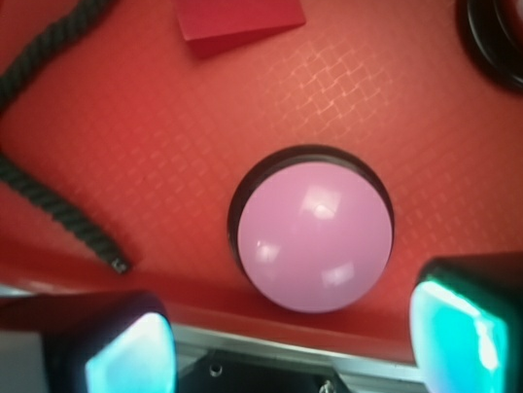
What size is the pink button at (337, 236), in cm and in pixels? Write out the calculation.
Actual size ≈ 7.0 cm
Opposite edges: (237, 236), (392, 236)
Apparent size = 392 - 237 = 155 px
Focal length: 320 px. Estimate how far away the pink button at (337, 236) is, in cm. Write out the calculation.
Depth = focal length × actual size / apparent size = 320 × 7.0 / 155 = 14.5 cm
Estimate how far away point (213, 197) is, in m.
0.175
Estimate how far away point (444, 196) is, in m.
0.178
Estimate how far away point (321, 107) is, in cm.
17.2
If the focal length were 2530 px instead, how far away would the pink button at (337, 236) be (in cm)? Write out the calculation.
Depth = focal length × actual size / apparent size = 2530 × 7.0 / 155 = 114.3 cm
